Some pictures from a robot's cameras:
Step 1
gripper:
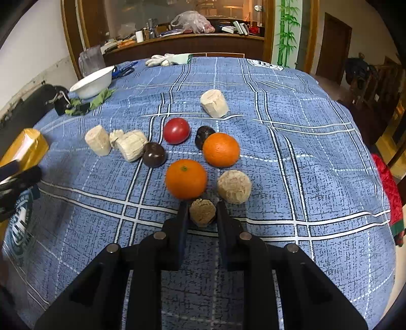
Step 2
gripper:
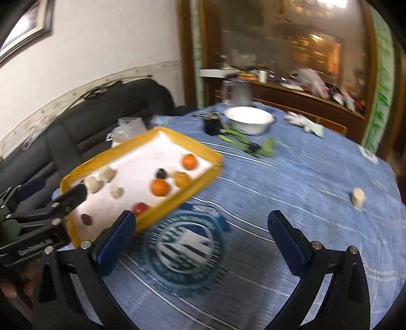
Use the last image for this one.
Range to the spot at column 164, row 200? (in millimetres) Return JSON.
{"result_mm": 225}
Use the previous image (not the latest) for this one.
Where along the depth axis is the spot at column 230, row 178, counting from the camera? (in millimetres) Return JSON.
{"result_mm": 131}
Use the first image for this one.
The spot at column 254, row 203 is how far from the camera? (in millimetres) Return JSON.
{"result_mm": 127}
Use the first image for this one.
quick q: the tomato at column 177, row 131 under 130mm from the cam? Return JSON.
{"result": false}
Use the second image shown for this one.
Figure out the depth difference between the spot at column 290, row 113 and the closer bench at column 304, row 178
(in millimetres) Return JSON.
{"result_mm": 243}
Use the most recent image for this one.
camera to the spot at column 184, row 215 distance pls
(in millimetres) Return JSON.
{"result_mm": 248}
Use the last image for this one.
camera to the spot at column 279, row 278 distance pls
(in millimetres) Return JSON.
{"result_mm": 152}
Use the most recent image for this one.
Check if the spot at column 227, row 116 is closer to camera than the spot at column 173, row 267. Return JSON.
{"result": false}
